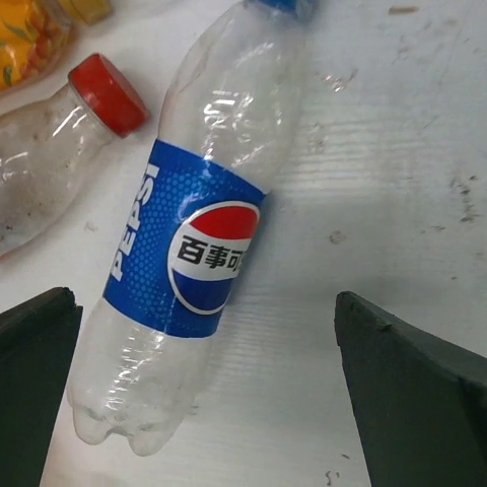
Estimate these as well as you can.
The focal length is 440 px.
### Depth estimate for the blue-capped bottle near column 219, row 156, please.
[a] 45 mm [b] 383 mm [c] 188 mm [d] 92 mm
[c]

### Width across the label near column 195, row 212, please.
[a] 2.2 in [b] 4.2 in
[a]

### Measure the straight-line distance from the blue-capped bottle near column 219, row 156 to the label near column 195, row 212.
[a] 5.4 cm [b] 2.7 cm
[b]

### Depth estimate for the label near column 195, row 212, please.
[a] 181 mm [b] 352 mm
[a]

